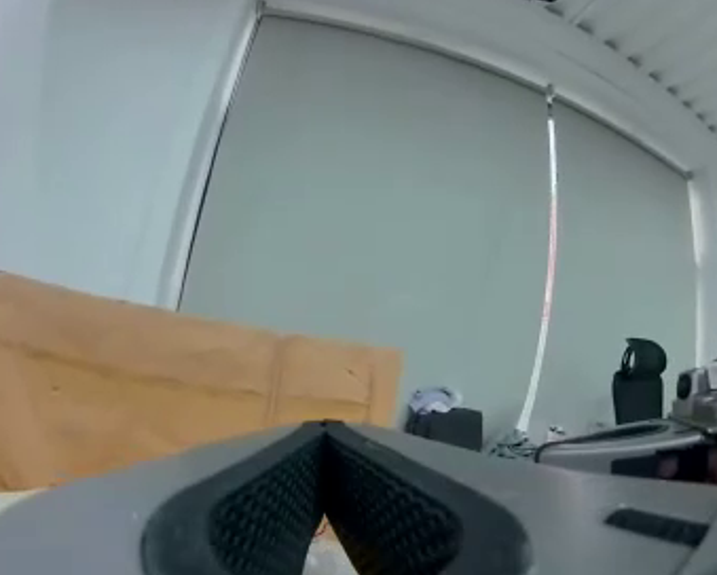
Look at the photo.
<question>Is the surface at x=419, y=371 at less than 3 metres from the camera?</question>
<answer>yes</answer>
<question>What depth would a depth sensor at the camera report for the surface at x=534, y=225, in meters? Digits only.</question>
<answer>1.54</answer>
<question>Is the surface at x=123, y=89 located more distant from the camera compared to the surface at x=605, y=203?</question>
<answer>no</answer>
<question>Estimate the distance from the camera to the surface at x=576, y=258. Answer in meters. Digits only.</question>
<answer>1.62</answer>
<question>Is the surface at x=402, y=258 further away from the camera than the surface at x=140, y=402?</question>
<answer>yes</answer>
